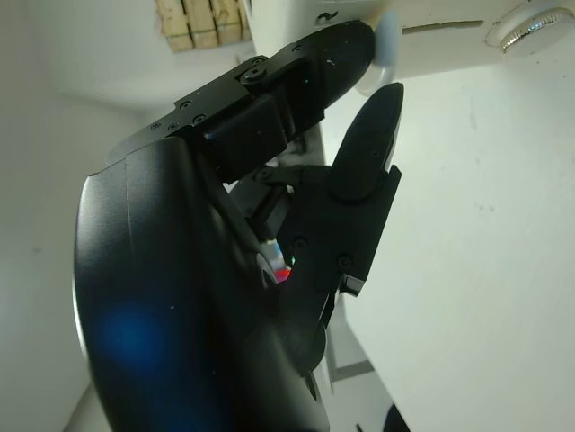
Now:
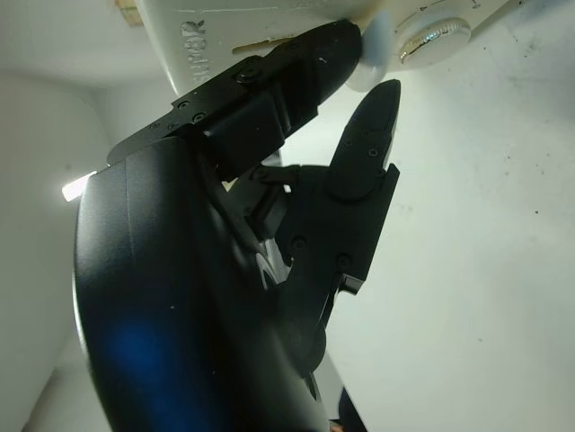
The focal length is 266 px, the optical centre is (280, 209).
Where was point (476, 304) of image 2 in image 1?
out of view
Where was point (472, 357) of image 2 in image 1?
[566, 363]
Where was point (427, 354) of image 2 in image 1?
[510, 362]
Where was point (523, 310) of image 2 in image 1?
out of view
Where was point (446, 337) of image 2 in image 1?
[536, 343]
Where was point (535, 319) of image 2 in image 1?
out of view
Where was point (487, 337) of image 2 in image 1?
out of view
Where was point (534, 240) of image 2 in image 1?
out of view
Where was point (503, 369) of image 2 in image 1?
out of view
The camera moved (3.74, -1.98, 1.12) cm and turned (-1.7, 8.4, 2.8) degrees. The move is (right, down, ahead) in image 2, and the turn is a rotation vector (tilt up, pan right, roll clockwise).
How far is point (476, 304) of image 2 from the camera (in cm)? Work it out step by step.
In image 1: out of view, so can't triangulate
Estimated depth ~ 20.4 cm
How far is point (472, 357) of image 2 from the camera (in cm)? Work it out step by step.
In image 1: (566, 363)
Lens distortion: too large to triangulate
Estimated depth ~ 22.0 cm
